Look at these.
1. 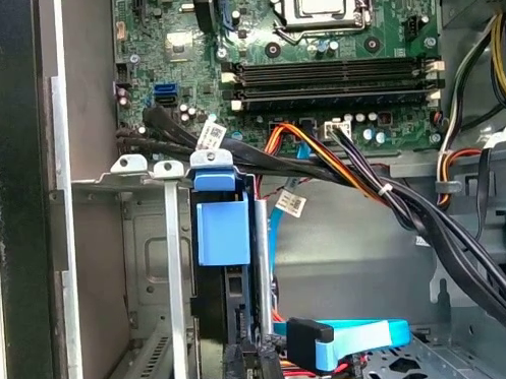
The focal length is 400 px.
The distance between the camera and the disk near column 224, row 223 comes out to 16.5 cm.
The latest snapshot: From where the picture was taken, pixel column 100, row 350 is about 22.7 cm away.
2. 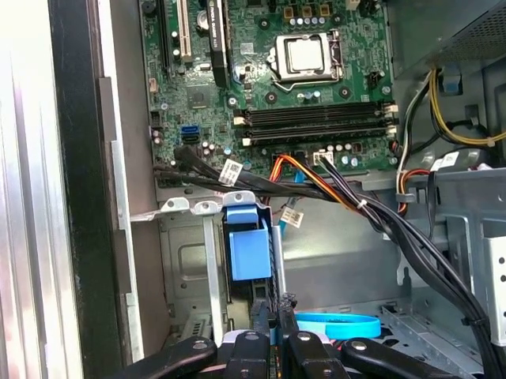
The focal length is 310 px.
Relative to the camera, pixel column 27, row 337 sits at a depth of 31.2 cm.
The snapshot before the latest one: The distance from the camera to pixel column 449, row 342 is 31.4 cm.
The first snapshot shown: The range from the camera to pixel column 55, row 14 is 15.3 cm.
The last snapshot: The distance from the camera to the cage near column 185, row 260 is 31.9 cm.
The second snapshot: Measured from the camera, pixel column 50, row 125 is 31.3 cm away.
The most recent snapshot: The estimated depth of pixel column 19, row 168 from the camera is 31.2 cm.
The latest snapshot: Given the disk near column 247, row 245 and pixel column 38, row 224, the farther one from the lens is pixel column 38, row 224.
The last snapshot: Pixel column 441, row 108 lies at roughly 33.2 cm from the camera.
